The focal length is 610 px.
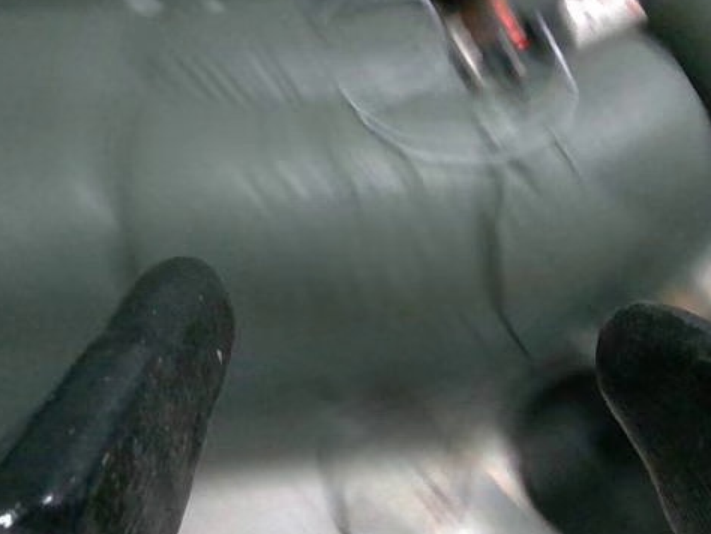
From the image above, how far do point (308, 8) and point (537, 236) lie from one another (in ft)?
1.489

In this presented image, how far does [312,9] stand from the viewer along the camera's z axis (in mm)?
790

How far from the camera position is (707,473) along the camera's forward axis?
0.234 ft

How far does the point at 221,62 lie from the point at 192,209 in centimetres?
25.2

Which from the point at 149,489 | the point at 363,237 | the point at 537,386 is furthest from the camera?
the point at 537,386

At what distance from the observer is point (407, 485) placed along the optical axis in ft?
2.591

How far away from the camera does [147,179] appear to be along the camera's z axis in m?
0.548

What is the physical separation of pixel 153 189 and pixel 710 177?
518 mm

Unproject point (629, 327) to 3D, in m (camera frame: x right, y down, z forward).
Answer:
(0.043, 0.009, 0.093)

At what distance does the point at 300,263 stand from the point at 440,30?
0.364 m

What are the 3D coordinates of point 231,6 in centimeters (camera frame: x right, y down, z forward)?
(-16.4, -34.7, 82.3)

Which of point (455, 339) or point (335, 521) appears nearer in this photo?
point (455, 339)

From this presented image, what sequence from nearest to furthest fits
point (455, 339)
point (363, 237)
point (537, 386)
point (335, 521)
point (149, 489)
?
point (149, 489)
point (363, 237)
point (455, 339)
point (335, 521)
point (537, 386)

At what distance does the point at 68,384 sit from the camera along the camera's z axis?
67mm

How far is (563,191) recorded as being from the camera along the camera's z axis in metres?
0.546

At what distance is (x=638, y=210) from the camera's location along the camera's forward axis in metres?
0.556

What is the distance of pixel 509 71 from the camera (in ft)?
2.101

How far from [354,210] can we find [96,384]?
0.471 meters

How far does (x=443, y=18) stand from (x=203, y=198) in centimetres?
39.9

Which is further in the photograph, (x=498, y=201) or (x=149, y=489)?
(x=498, y=201)

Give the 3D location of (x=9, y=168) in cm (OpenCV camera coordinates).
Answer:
(-31.1, -8.9, 56.1)

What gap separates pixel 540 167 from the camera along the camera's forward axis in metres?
0.546
